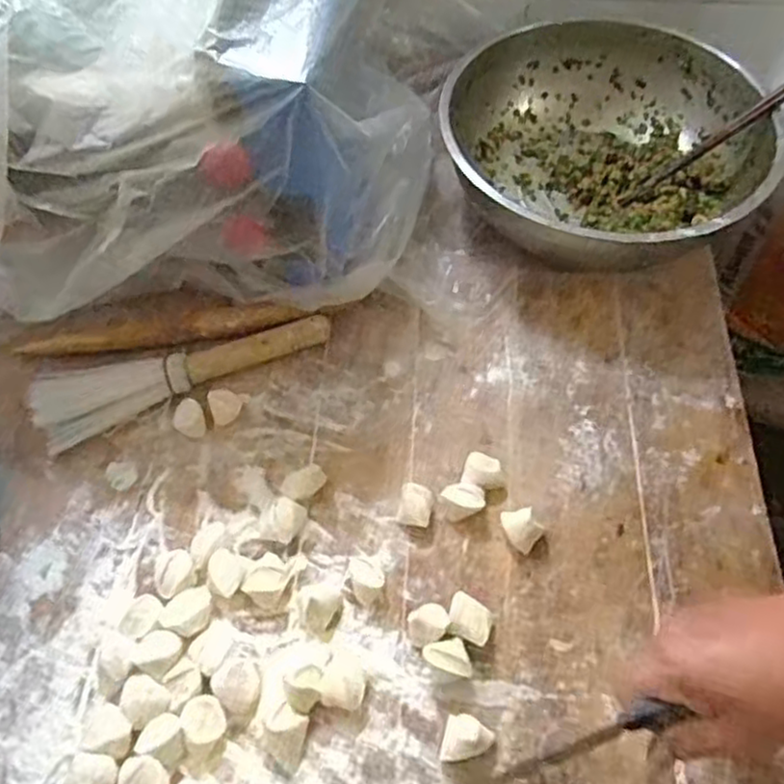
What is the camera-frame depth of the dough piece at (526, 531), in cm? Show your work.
Edges: (503, 510), (532, 553)
Actual size parallel to the image plane ≈ 3.8 cm
Size in pixels = √((532 − 503)² + (553 − 510)²) = 52 px
Focal length ≈ 730 px
Depth = focal length × actual size / size in pixels = 730 × 3.8 / 52 = 53.3 cm
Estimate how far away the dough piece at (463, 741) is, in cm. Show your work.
Edges: (441, 740), (495, 740)
Actual size parallel to the image plane ≈ 3.5 cm
Size in pixels = 495 − 441 = 54 px
Depth = focal length × actual size / size in pixels = 730 × 3.5 / 54 = 47.3 cm
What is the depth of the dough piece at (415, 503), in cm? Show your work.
Edges: (415, 482), (415, 529)
Actual size parallel to the image plane ≈ 3.6 cm
Size in pixels = 529 − 482 = 47 px
Depth = focal length × actual size / size in pixels = 730 × 3.6 / 47 = 55.9 cm
